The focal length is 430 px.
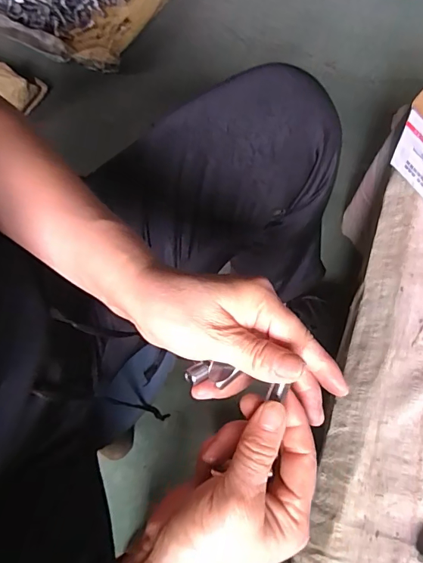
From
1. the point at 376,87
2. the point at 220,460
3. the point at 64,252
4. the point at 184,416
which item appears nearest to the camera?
the point at 220,460

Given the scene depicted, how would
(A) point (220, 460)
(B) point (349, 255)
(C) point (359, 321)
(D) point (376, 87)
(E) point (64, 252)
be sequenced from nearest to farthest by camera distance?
(A) point (220, 460)
(E) point (64, 252)
(C) point (359, 321)
(B) point (349, 255)
(D) point (376, 87)

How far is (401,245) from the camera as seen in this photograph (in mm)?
402

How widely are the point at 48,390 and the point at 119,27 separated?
2.994 ft

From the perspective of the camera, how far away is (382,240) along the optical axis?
0.42 m

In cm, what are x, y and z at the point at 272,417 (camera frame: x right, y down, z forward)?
(3.6, 7.6, 23.6)

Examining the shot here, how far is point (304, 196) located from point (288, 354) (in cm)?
20.7

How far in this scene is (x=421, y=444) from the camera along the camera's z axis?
337 millimetres

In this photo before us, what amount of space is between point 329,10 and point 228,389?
1.07 metres

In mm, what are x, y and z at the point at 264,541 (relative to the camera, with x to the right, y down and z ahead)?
(29, 131, 216)

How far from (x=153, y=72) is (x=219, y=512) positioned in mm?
953

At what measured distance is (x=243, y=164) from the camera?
0.37 metres

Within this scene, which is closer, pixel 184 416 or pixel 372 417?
pixel 372 417

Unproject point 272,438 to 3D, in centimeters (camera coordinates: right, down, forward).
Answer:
(3.6, 8.6, 23.3)

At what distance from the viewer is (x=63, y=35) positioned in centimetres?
105.3

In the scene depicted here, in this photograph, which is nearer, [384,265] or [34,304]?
[34,304]

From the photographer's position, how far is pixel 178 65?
0.97m

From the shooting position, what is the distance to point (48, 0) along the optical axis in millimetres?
1085

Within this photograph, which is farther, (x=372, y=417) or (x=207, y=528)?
(x=372, y=417)

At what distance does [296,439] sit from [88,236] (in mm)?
172

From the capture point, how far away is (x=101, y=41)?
1.01 m

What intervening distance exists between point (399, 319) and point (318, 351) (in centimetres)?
17.1

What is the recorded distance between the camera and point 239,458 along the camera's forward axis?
22.9 centimetres
